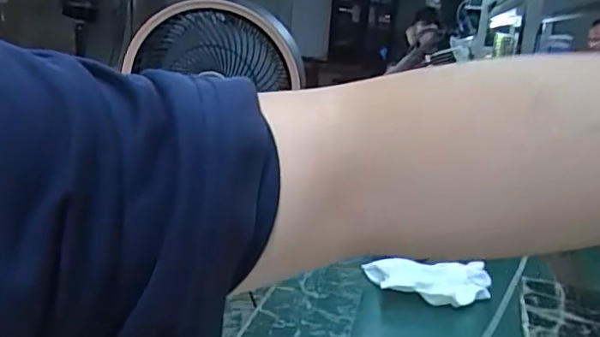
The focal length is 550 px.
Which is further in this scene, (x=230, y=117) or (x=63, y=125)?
(x=230, y=117)

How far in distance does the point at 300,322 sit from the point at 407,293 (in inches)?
5.17

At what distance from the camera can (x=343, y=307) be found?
53.0cm

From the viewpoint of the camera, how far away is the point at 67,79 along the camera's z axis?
6.78 inches

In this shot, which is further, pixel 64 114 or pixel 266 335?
pixel 266 335

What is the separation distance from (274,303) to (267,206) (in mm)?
340

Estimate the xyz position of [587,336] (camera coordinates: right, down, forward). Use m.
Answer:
(0.262, 0.153, 0.504)

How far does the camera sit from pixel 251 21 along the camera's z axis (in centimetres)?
73.2

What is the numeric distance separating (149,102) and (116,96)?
1.1cm

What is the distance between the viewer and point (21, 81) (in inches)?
6.34

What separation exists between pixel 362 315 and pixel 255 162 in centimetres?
36.3

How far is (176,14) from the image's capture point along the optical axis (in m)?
0.736

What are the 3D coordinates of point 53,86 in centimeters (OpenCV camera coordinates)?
(-7.4, -2.5, 16.7)

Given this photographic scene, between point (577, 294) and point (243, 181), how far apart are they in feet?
1.722

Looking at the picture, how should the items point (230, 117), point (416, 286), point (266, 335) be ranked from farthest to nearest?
point (416, 286)
point (266, 335)
point (230, 117)

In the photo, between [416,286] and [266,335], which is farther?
[416,286]

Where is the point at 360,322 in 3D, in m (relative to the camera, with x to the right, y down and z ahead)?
(0.055, 0.142, 0.508)

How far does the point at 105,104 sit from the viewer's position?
0.176 m

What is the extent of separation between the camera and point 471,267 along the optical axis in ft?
1.927

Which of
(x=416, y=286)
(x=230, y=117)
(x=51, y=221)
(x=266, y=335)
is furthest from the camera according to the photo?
(x=416, y=286)

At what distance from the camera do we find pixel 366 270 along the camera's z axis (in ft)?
1.941

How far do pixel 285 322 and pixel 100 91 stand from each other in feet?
1.163

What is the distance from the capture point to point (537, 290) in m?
0.583
